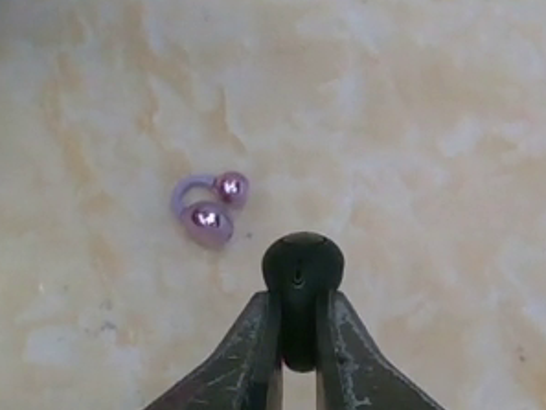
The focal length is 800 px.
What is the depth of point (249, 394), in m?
0.10
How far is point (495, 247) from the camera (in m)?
0.34
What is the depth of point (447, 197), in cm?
34.0
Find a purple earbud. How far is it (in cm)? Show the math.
Location: (204, 219)
Endpoints: (171, 209), (238, 209)
Apparent size = 238 - 171 = 67 px
Real size: about 2.5 cm
Depth = focal length * real size / apparent size = 800 * 2.5 / 67 = 29.9 cm
